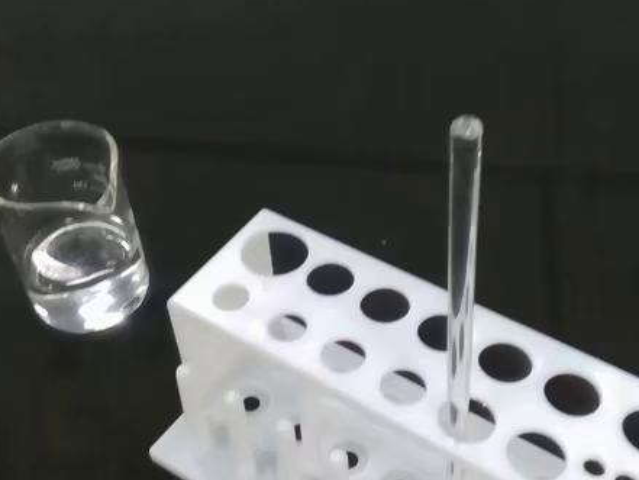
Prompt: The rod at <462, 271> or the spot at pixel <616, 290>: which one is nearer the camera?
Response: rod at <462, 271>

Prompt: distance camera the spot at pixel <73, 79>
Give it in meters. Number only.
Response: 0.667

Prompt: farther from camera: the spot at pixel <151, 409> or the spot at pixel <500, 210>?
Response: spot at pixel <500, 210>

